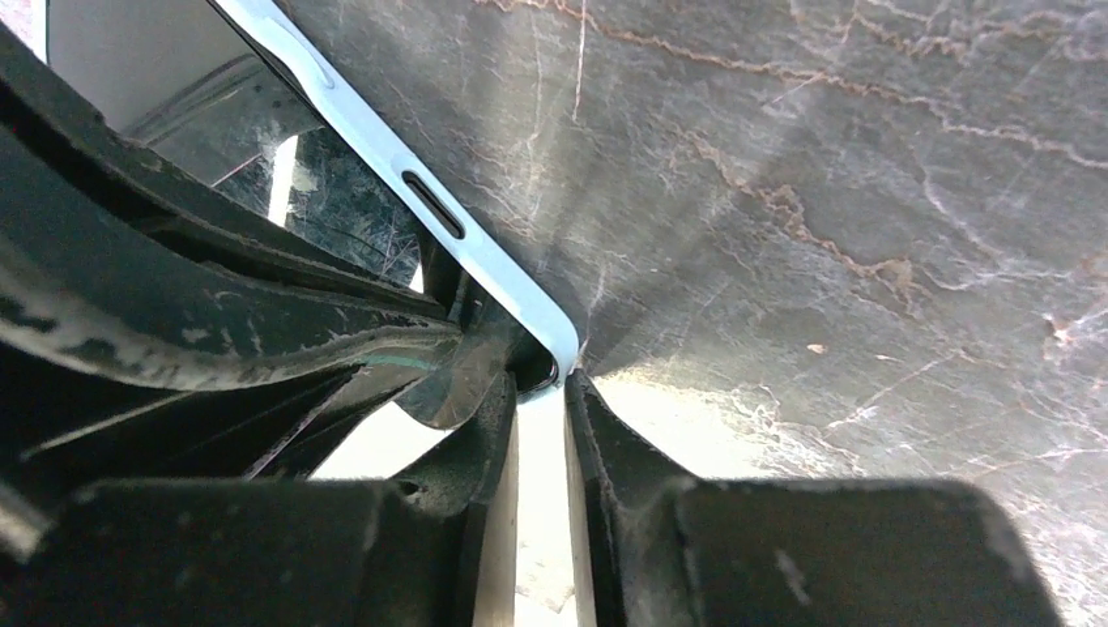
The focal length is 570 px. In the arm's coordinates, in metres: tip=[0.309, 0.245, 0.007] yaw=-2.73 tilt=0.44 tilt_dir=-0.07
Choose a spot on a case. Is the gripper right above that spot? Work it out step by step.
Case: at (555, 342)
Where the gripper would land: (547, 374)
Offset right in the picture ≈ 0.003 m
Offset up in the picture ≈ 0.015 m
Picture right, in the arm's axes = (cos(yaw), sin(yaw)) = (cos(-2.73), sin(-2.73)) = (-0.916, -0.400)
Picture up, in the arm's axes = (-sin(yaw), cos(yaw)) = (0.400, -0.916)
Move = offset right × picture right + offset up × picture up = 0.003 × (-0.916, -0.400) + 0.015 × (0.400, -0.916) = (0.003, -0.015) m
New position = tip + move = (0.309, 0.245) + (0.003, -0.015) = (0.312, 0.230) m
Length of the move = √(0.003² + (-0.015)²) = 0.015 m
Lined up (within 0.02 m)? 0.015 < 0.02, so yes
